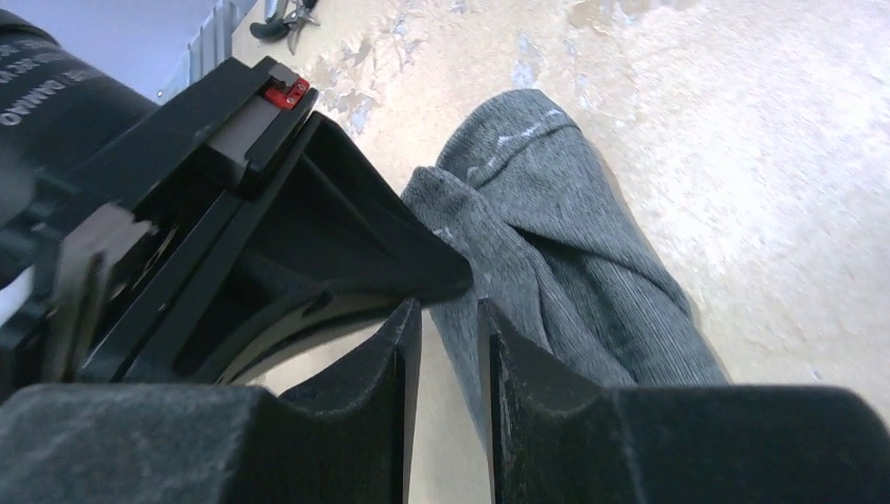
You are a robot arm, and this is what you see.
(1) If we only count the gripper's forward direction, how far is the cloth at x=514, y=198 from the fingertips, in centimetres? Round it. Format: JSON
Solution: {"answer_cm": 4}
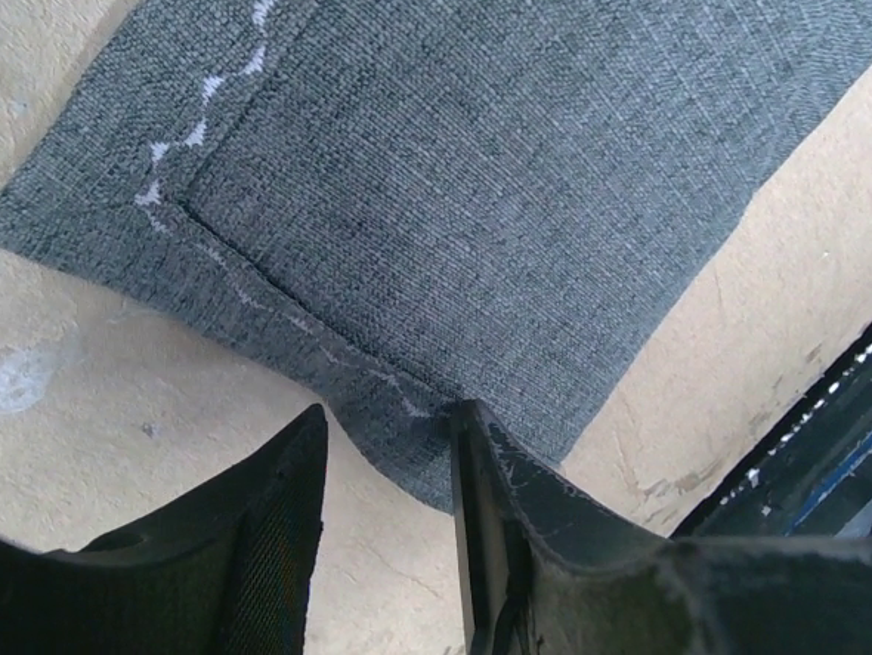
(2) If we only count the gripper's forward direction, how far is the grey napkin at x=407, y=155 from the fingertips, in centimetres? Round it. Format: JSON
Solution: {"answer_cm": 3}
